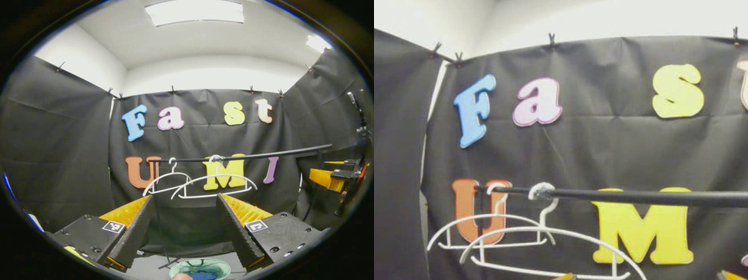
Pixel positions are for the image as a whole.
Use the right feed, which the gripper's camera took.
The image puts pixel (x=485, y=20) at a depth of 238cm.
Comparing pixel (x=515, y=55) with pixel (x=552, y=133), the nearer to the camera is pixel (x=552, y=133).
From the lens, pixel (x=687, y=225) is about 76cm away.
The vector from pixel (x=515, y=55) to pixel (x=455, y=149) has a length of 55cm.
The estimated distance from pixel (x=552, y=133) to pixel (x=454, y=211) is 55cm.
The camera is separated from pixel (x=454, y=211) by 105cm.
